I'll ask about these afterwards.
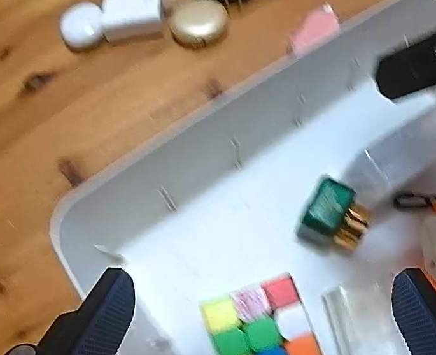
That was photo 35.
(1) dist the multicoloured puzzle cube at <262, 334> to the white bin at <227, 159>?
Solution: 12.4 cm
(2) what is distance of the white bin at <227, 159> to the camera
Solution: 27.4 cm
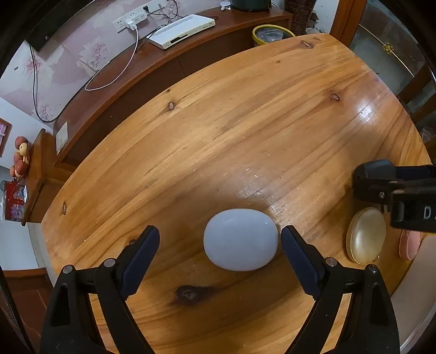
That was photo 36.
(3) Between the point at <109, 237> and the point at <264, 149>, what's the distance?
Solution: 17.6 cm
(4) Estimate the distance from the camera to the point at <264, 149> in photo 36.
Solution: 14.0 cm
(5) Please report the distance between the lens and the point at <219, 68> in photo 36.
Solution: 16.5 cm
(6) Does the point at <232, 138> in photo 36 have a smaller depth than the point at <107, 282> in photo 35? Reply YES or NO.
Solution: NO
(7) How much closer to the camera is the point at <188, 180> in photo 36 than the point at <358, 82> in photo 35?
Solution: 16.3 cm
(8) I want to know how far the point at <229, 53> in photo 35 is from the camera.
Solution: 33.4 cm
